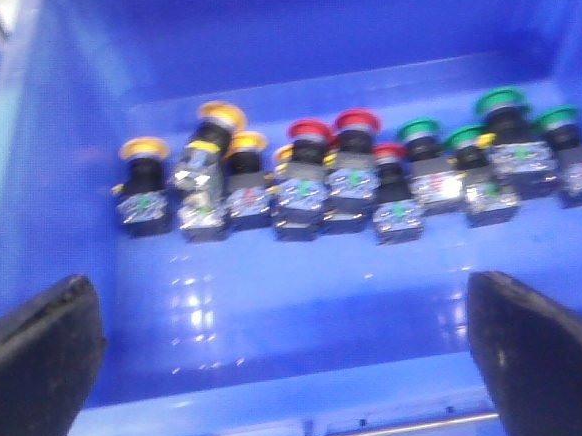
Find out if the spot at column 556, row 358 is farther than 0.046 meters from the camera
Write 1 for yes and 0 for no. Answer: 1
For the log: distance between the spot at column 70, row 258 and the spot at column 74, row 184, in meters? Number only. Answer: 0.053
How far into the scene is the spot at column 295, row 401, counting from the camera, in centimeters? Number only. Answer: 19.5
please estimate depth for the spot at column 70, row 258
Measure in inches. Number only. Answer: 12.2
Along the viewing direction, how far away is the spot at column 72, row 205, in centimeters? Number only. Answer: 32.3
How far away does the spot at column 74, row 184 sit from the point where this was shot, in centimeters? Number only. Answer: 33.1
